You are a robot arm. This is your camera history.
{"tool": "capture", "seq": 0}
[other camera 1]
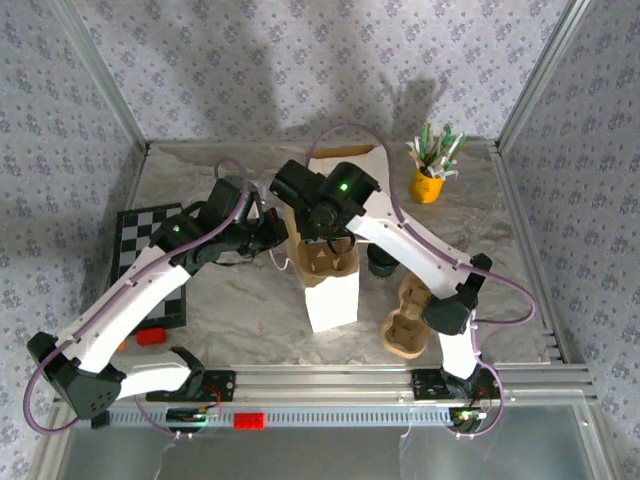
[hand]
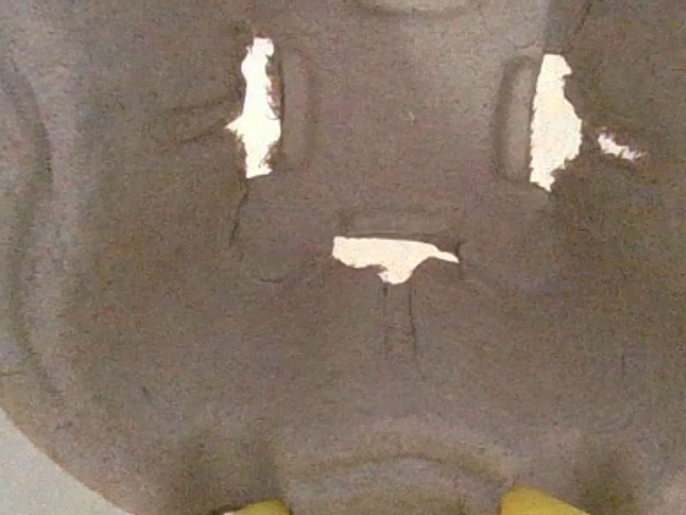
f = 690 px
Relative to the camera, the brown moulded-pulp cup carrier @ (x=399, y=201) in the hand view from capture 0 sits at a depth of 11 cm.
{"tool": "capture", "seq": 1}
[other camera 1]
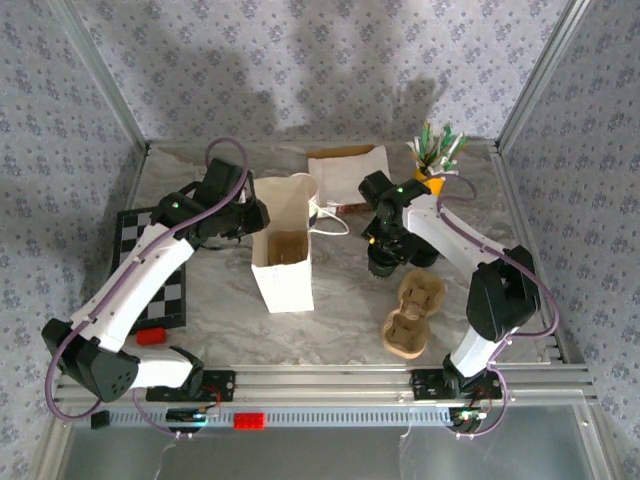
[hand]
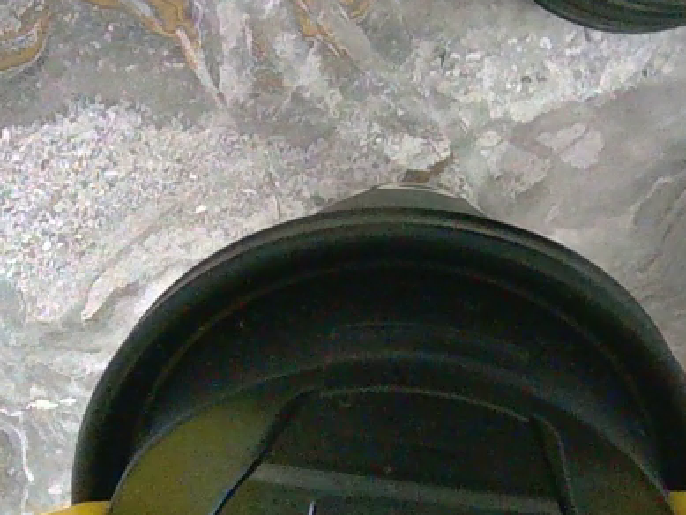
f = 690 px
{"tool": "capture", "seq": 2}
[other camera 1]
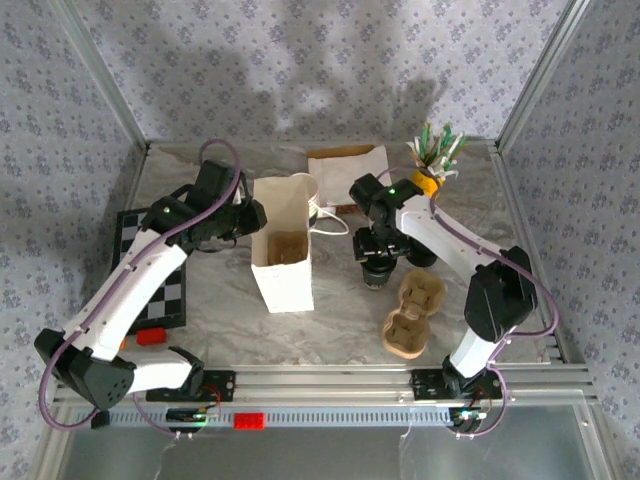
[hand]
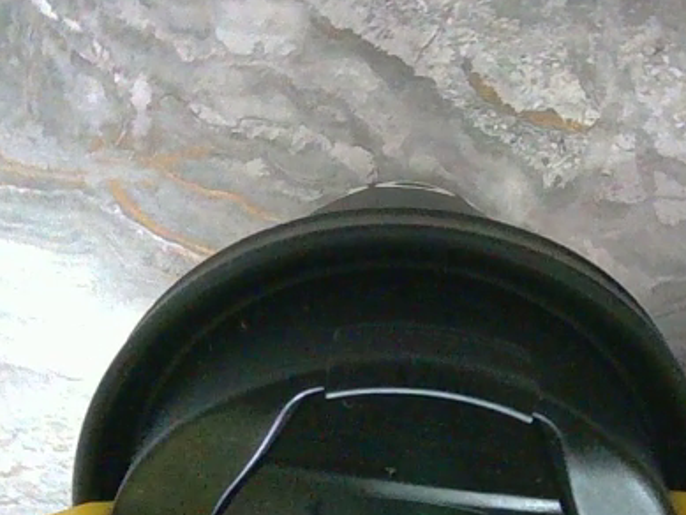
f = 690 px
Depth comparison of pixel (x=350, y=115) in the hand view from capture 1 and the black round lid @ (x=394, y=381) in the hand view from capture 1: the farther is pixel (x=350, y=115) in the hand view from capture 1.
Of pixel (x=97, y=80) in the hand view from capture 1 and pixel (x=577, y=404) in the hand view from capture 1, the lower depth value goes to pixel (x=577, y=404) in the hand view from capture 1.
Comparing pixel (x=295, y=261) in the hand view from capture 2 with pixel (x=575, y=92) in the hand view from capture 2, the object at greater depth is pixel (x=575, y=92) in the hand view from capture 2.
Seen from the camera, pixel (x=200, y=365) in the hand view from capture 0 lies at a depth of 9 cm.
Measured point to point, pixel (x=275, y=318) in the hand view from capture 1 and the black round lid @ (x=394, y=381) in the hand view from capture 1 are 2 cm apart.
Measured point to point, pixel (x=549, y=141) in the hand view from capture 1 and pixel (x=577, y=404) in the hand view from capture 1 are 12 cm apart.
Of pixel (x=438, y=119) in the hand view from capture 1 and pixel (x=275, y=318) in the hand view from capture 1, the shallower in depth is pixel (x=275, y=318) in the hand view from capture 1.
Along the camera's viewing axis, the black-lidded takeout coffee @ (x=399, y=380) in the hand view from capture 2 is 7 cm out.
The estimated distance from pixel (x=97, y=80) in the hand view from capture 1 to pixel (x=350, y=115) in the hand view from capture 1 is 7 cm.
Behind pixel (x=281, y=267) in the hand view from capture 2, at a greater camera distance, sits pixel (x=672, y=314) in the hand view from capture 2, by 12 cm.
